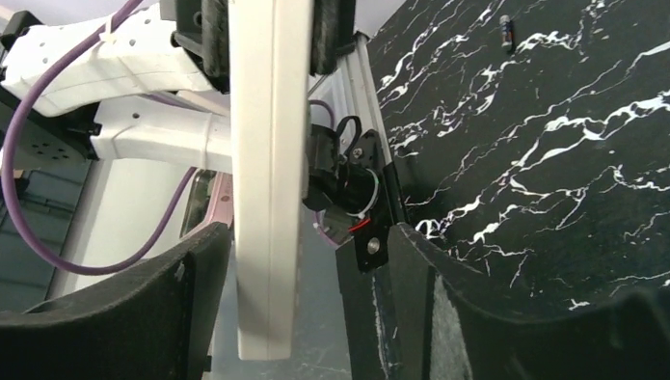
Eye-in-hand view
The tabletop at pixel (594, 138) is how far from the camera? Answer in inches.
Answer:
13.8 inches
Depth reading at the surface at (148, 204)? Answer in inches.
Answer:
76.9 inches
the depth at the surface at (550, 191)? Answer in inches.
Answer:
14.4 inches
